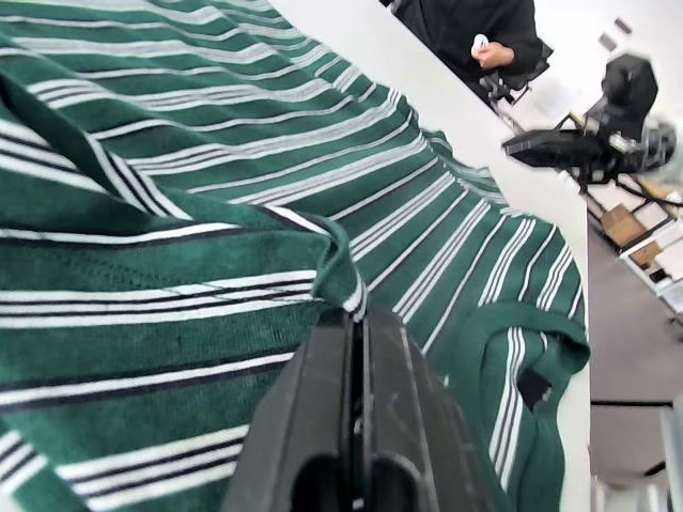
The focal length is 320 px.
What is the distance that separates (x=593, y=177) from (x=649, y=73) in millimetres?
101

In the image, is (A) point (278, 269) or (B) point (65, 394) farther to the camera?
(A) point (278, 269)

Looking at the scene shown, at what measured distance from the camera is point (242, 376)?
0.284 ft

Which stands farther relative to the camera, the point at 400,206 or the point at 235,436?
the point at 400,206

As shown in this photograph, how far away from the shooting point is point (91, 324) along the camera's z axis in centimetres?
8.0

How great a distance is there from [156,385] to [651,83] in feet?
1.47

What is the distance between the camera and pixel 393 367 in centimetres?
6.5

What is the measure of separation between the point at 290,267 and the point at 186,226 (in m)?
0.04

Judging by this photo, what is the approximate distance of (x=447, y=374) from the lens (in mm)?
136

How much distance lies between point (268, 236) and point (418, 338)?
8.1 centimetres

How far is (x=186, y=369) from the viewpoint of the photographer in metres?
0.08

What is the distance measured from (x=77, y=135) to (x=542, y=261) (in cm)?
30.4

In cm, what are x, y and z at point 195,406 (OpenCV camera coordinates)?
(-3.6, 3.7, 7.8)

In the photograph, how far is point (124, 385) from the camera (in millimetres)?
75

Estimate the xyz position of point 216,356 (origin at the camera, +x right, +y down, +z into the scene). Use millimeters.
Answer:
(-34, 27, 87)

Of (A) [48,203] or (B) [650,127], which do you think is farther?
(B) [650,127]

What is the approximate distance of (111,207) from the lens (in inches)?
3.91

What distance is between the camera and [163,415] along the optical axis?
0.244 feet

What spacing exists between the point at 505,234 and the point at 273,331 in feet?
0.82

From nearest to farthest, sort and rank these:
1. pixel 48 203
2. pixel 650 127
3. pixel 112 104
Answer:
pixel 48 203, pixel 112 104, pixel 650 127

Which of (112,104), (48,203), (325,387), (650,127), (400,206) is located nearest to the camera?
(325,387)

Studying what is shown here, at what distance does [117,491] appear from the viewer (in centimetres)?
6.4

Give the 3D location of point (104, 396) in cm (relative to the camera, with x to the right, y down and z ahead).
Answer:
(-5.4, 3.2, 7.2)
